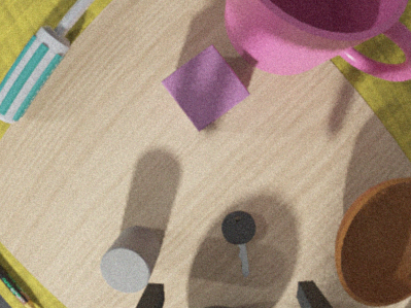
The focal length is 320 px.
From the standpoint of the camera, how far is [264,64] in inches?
7.14

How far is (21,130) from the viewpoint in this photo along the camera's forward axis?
0.682 ft

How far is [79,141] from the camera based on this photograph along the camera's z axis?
20.8 cm

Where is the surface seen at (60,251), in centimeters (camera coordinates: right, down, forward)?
(-11.1, 7.3, 21.6)

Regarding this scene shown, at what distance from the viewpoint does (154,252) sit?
194mm

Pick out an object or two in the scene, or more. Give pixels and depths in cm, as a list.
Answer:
- screwdriver [49,49]: 17.8 cm
- block [205,88]: 16.8 cm
- bowl [391,241]: 20.5 cm
- cylinder [131,260]: 17.3 cm
- key [239,234]: 20.7 cm

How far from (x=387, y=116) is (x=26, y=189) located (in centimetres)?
27.2

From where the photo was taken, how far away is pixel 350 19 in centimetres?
16.2

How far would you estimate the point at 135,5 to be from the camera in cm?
19.7

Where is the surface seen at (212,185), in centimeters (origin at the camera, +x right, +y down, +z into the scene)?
(0.5, 2.1, 20.8)

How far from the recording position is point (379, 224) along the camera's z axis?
0.20 meters

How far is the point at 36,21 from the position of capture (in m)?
0.20
